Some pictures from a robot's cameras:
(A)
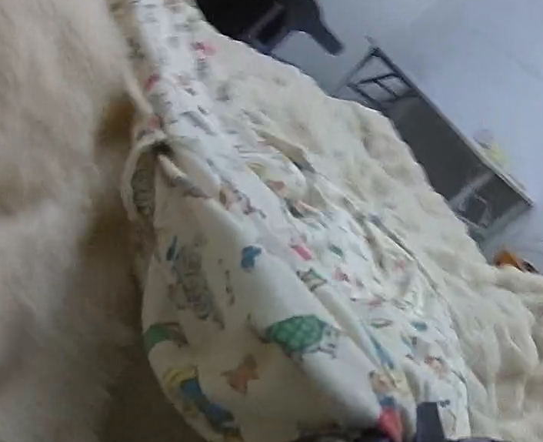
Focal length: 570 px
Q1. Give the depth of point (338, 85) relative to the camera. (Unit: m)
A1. roughly 2.68 meters

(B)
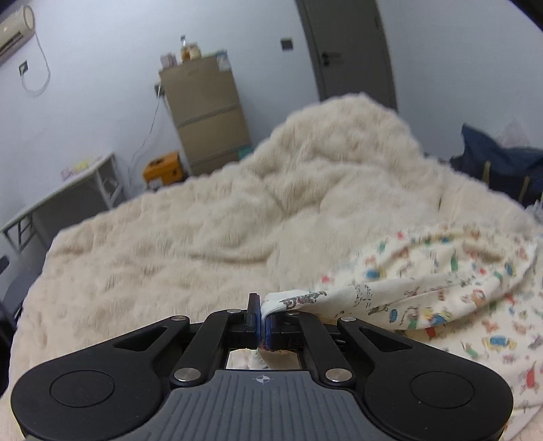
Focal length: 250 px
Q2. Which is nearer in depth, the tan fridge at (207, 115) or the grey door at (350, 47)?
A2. the tan fridge

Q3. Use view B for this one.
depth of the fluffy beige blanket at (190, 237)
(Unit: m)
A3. roughly 0.62 meters

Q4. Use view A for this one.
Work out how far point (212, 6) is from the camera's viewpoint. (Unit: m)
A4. roughly 2.37 meters

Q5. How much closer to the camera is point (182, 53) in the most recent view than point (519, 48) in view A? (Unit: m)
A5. 1.37 meters

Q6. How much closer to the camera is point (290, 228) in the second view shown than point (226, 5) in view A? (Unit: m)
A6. 1.88 meters

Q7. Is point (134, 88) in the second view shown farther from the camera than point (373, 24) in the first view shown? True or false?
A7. false

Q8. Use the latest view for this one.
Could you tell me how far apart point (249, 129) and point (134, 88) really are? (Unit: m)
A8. roughly 0.87 meters

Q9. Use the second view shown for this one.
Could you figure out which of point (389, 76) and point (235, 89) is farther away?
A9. point (389, 76)

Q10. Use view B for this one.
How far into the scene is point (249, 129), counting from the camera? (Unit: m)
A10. roughly 1.68 meters

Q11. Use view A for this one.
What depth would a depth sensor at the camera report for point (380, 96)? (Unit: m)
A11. roughly 2.73 meters

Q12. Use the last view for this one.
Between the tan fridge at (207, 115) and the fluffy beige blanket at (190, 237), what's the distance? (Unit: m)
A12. roughly 0.92 meters

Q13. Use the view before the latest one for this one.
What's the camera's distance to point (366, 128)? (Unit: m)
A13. roughly 1.59 meters

